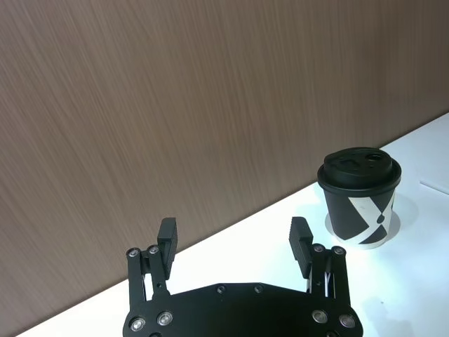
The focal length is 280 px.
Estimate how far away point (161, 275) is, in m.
0.144
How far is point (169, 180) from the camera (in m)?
0.386
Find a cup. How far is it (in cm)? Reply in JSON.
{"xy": [359, 178], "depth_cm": 28.9}
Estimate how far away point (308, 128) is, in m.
0.464
